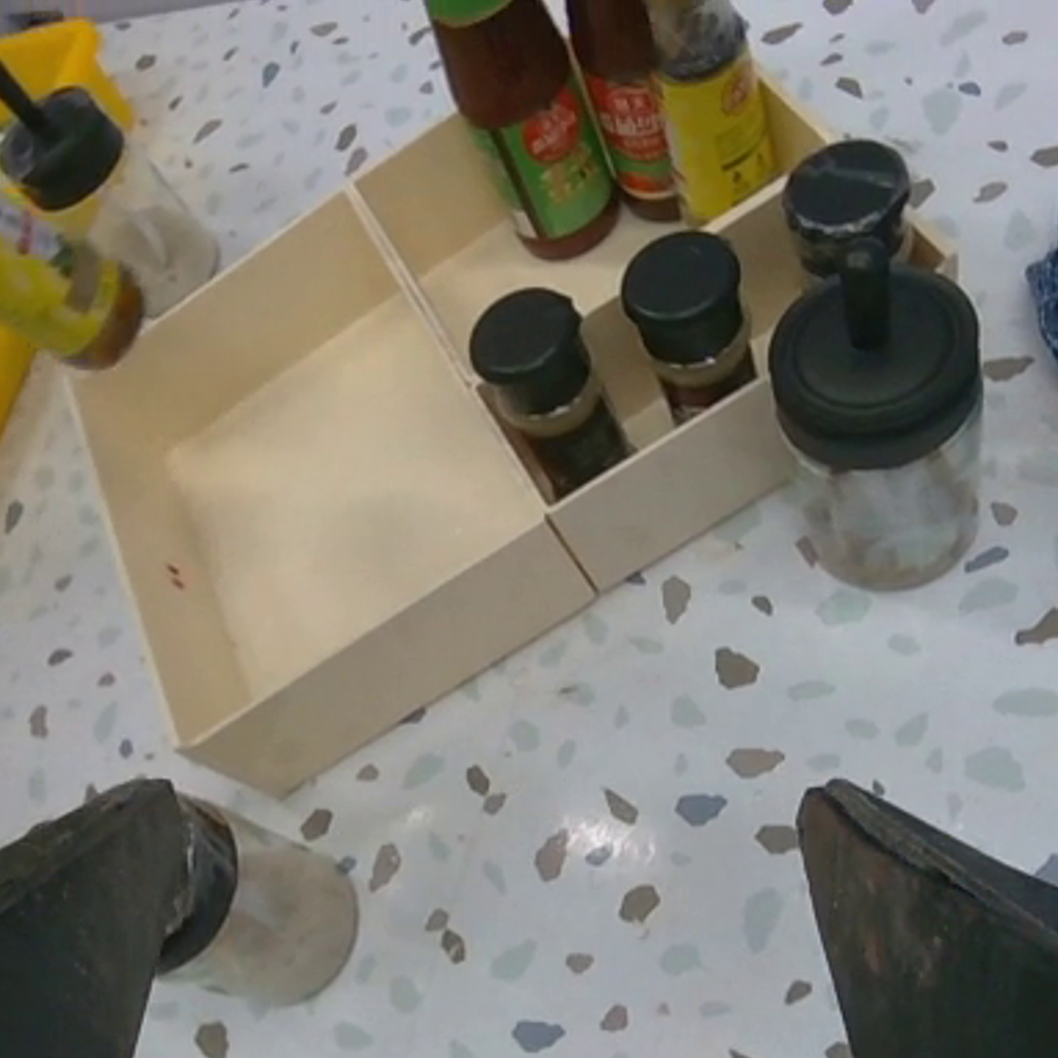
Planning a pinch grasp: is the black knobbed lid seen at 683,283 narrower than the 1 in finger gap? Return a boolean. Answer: false
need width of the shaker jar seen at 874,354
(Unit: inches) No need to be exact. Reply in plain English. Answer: The shaker jar seen at 874,354 is roughly 2 in across.
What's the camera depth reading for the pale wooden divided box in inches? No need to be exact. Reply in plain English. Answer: Relative to the camera, the pale wooden divided box sits at a depth of 21 in.
